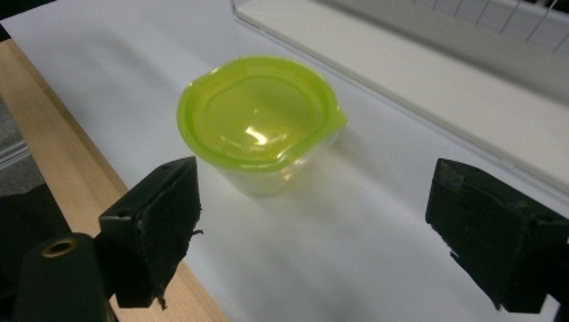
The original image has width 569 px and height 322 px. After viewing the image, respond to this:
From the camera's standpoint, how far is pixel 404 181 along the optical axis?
0.227 metres

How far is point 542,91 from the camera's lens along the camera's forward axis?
0.258 m

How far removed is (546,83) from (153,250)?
34.6cm

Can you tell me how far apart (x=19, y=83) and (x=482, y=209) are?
1.519 ft

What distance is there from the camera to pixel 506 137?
0.758 ft

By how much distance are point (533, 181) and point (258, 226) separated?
210mm

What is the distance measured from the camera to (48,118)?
309mm

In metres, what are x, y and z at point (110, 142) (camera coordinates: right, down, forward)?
(-0.157, -0.016, 0.262)

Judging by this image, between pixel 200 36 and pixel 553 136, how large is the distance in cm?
36.4

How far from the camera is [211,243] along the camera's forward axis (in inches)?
8.06

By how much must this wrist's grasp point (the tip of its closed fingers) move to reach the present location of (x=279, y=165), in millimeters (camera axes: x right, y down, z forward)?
(-11, -4, 53)

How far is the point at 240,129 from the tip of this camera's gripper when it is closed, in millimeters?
92

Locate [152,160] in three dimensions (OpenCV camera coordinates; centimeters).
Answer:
(-11.3, 0.0, 25.0)

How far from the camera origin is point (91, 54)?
1.129 feet

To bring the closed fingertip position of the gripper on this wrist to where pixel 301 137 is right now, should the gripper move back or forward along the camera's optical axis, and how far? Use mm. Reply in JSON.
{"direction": "forward", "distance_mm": 70}

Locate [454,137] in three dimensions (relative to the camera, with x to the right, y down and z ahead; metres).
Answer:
(0.145, -0.020, 0.246)

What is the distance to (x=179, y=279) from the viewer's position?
0.210 meters

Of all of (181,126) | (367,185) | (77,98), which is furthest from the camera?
(77,98)

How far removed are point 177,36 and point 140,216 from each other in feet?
1.154

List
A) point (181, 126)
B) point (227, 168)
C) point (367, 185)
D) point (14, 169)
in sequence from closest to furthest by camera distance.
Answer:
point (227, 168) < point (181, 126) < point (367, 185) < point (14, 169)

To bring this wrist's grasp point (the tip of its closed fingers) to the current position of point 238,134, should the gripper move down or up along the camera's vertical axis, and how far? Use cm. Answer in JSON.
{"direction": "up", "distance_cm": 2.3}

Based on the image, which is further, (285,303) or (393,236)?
(393,236)

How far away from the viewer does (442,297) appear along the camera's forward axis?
17.9cm

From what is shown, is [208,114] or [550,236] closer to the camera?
[550,236]

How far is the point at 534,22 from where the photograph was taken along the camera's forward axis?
32.5cm

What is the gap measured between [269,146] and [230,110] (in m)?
0.044

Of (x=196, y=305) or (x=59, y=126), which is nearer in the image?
(x=196, y=305)
